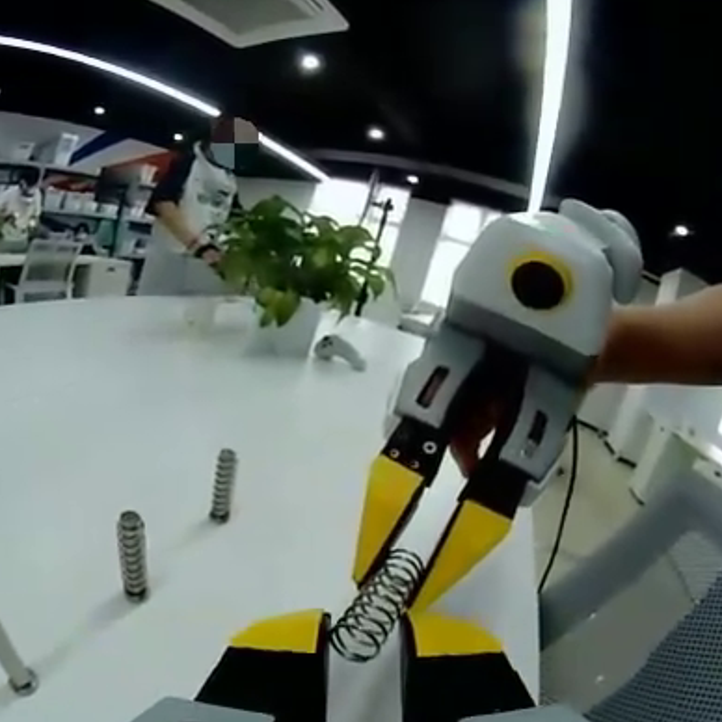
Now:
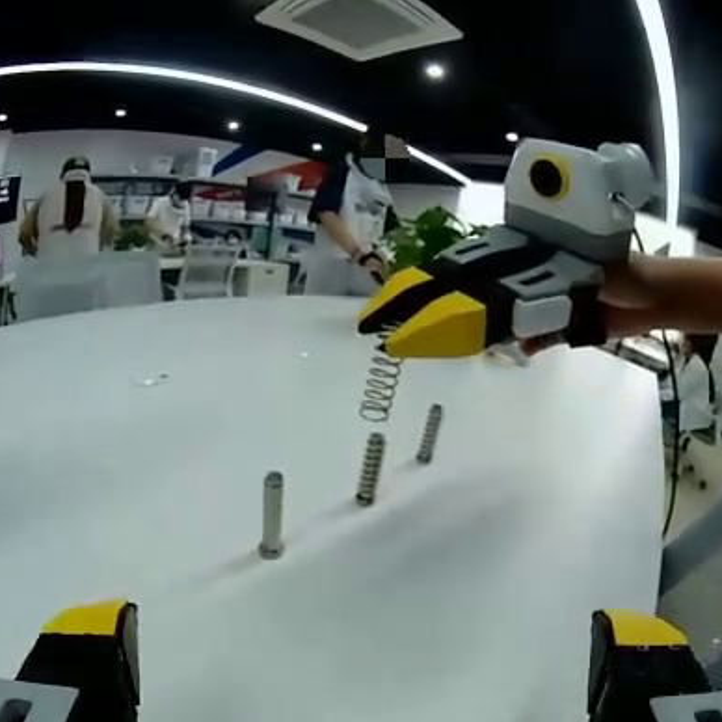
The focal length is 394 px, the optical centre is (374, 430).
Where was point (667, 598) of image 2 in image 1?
[549, 652]
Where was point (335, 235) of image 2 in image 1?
[173, 227]
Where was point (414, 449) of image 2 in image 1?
[210, 502]
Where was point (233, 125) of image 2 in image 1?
[99, 110]
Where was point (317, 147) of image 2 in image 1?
[178, 138]
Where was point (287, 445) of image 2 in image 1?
[54, 510]
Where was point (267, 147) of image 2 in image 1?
[129, 136]
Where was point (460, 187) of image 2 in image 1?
[315, 183]
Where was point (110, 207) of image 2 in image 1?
out of view
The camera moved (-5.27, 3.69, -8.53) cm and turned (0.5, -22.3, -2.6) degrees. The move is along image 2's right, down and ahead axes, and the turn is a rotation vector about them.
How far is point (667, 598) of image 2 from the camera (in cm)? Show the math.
Match in image 1: (549, 652)
Lens distortion: too large to triangulate
Estimated depth ≈ 27.7 cm
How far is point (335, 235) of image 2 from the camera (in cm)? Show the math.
Match in image 1: (173, 227)
Lens distortion: too large to triangulate
Estimated depth ≈ 139.3 cm
